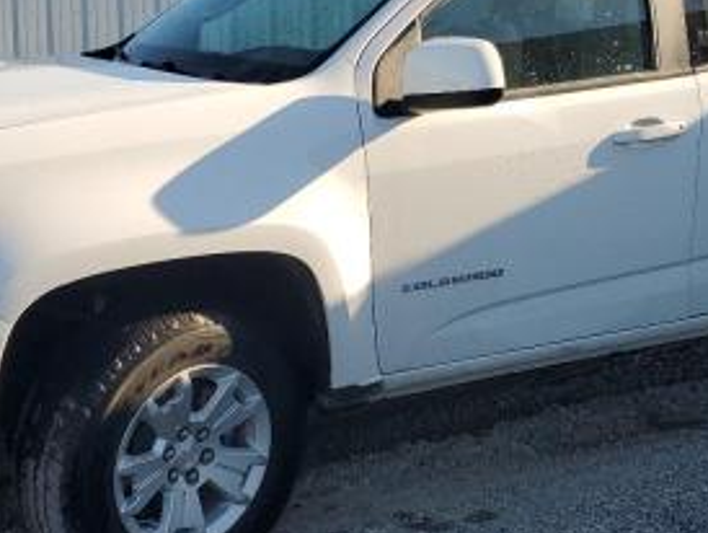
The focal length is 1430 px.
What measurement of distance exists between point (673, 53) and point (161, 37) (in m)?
1.73

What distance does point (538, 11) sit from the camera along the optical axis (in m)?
4.53

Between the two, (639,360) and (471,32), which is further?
(639,360)

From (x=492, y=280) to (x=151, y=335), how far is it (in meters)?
1.13

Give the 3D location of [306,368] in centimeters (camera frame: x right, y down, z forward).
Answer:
(-14, 30, 422)

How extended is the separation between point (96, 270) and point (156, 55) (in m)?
1.33

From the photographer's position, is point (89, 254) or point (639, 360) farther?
point (639, 360)

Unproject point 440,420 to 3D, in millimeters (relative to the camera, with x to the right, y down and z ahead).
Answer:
(332, 588, 5471)

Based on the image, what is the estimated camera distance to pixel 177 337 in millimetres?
3810

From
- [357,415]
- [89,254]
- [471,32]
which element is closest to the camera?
[89,254]

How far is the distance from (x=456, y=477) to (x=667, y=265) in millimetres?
1022

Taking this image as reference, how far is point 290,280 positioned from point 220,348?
317 millimetres

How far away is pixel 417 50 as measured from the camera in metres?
4.00

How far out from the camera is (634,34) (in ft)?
15.5

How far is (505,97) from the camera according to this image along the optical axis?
435 centimetres

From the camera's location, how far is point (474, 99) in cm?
406

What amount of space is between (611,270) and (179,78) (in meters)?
1.51

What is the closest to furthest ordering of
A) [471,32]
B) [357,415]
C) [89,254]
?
1. [89,254]
2. [471,32]
3. [357,415]

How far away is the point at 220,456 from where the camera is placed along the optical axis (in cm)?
401

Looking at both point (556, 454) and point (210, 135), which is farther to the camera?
point (556, 454)

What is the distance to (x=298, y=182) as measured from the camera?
3.95m

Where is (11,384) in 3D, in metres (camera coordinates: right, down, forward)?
(-0.92, 0.32, 3.90)

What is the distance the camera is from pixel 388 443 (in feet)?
17.3
